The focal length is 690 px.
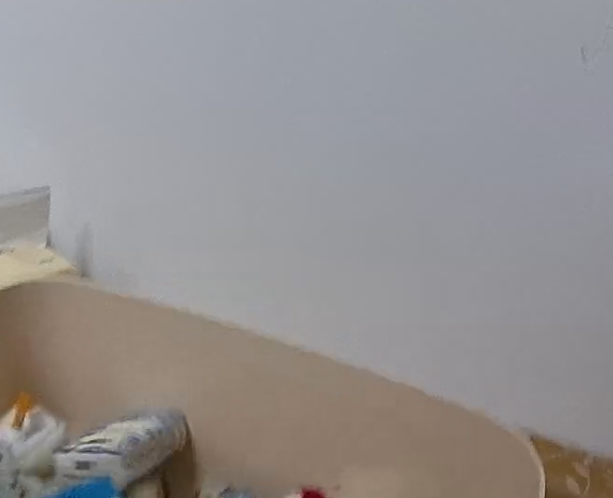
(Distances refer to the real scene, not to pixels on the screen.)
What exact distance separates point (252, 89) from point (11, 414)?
248 millimetres

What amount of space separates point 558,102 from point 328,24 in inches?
5.55

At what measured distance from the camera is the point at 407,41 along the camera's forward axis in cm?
39.5

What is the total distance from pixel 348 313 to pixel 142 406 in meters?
0.166

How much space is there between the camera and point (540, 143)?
0.390m

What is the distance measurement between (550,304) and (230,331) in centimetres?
21.1

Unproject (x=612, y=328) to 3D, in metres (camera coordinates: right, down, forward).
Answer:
(0.196, 0.044, 0.412)

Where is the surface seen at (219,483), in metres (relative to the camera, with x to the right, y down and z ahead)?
(-0.048, 0.132, 0.373)

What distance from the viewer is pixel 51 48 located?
18.61 inches

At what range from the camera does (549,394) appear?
0.446m

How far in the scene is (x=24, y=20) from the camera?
47.0cm

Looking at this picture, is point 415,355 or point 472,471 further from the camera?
point 415,355

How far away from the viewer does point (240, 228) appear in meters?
0.482

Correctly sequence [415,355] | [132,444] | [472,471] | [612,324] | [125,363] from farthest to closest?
[415,355] → [612,324] → [125,363] → [132,444] → [472,471]

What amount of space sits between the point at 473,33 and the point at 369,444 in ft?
0.774

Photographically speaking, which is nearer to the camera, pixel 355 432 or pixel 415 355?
pixel 355 432

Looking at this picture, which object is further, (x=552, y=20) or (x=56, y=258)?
(x=56, y=258)

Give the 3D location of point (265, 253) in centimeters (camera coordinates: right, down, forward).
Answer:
(-2.8, 0.3, 48.3)

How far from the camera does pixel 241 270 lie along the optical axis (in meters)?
0.497

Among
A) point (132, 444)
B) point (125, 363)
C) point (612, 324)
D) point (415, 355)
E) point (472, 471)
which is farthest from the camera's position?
point (415, 355)

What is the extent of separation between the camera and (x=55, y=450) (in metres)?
0.319

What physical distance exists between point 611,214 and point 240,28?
25.2 centimetres

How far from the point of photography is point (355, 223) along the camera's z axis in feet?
1.481
